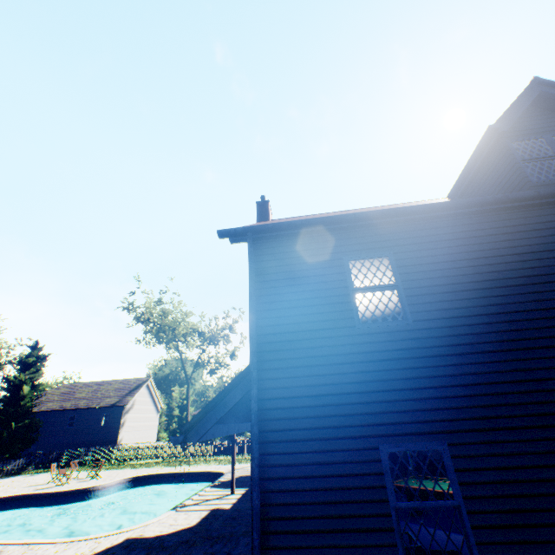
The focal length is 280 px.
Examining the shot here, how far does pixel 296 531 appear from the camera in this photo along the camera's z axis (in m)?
4.10

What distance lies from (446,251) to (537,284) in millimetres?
1639

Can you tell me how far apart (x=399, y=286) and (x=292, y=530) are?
14.5ft

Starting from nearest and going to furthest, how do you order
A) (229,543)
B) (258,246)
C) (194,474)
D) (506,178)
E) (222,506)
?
(258,246)
(506,178)
(229,543)
(222,506)
(194,474)

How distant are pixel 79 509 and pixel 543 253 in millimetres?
24093

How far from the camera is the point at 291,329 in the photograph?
5.46m

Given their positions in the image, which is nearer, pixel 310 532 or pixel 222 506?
pixel 310 532

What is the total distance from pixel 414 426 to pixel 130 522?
2265 cm

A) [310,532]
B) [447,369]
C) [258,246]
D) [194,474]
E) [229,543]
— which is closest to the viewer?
[310,532]

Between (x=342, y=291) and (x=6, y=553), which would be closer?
(x=342, y=291)

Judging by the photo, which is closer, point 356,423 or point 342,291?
point 356,423

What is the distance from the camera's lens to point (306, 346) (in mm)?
5273

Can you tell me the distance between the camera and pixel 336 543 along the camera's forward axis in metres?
3.99

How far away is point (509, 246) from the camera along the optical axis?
18.5 ft

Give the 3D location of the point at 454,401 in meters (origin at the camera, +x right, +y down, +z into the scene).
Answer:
(2.92, 2.05, 4.57)

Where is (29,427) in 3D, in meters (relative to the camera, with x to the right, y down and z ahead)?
(-25.45, 15.32, 28.42)

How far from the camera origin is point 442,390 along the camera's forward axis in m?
4.66

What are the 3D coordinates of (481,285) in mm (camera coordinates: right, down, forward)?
(3944, 159, 5359)

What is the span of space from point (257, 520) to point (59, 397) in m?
53.7

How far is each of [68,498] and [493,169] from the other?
25207mm

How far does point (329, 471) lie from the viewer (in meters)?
4.37

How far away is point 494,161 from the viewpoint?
7.46 m

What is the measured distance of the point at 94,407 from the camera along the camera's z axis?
130 feet
